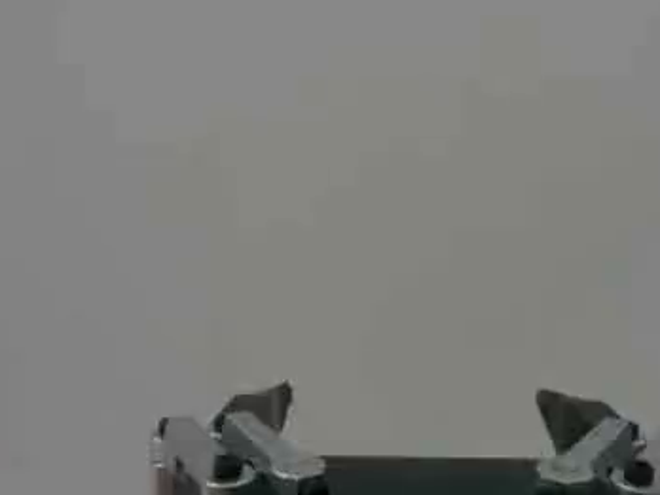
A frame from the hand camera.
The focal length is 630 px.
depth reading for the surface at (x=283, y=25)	0.757 metres
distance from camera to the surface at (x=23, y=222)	0.741 metres
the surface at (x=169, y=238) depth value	0.732 metres
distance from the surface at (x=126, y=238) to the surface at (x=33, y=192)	0.119 metres
